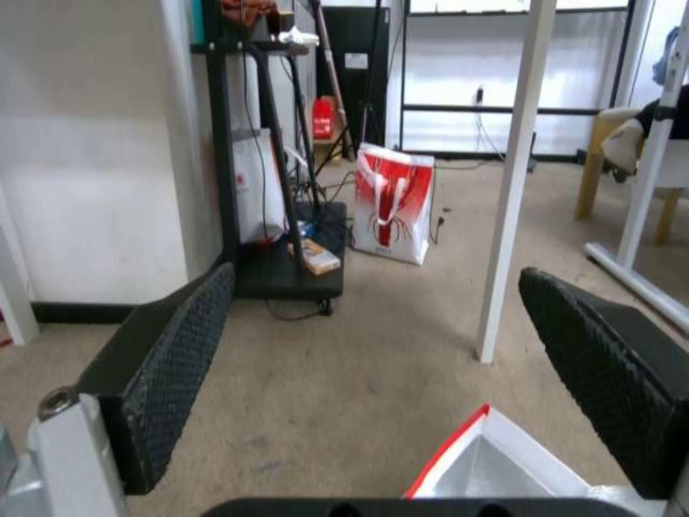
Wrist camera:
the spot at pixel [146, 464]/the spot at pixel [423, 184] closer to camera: The spot at pixel [146, 464].
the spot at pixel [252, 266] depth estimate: 111.7 centimeters.
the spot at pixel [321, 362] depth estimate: 90.4 centimeters.
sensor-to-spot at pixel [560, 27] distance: 258.3 centimeters.
